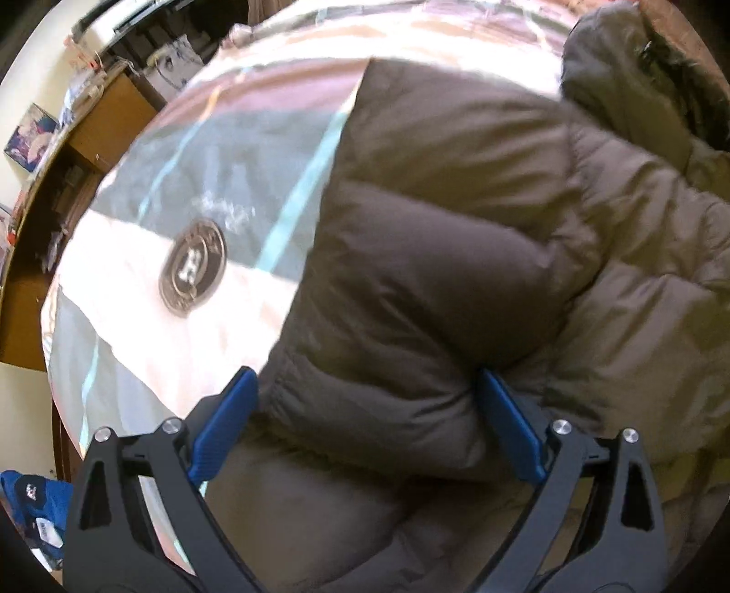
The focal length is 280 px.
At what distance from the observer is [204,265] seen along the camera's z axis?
0.199 metres

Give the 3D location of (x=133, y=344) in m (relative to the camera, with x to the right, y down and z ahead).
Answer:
(-0.219, 0.048, 0.193)

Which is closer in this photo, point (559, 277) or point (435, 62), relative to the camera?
point (559, 277)

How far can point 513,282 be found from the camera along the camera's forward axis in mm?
97

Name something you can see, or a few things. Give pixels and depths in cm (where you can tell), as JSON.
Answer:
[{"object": "round dark emblem", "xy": [193, 273], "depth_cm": 19.9}, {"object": "cream wall", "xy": [37, 59]}, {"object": "brown wooden desk", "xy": [107, 123]}]

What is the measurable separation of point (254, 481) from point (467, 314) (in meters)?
0.147

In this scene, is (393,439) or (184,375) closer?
(393,439)

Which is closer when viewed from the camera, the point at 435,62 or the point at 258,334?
the point at 258,334

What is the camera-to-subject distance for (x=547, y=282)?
97 mm

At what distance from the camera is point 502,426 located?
0.287 feet

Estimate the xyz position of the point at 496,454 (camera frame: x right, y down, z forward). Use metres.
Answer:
(0.057, 0.071, 0.099)

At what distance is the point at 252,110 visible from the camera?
241mm

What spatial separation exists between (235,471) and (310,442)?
69mm

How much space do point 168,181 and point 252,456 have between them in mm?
290

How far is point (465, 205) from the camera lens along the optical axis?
0.366 feet

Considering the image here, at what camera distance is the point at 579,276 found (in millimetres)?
100

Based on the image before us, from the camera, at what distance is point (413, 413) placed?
0.335ft

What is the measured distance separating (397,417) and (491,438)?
0.146 ft
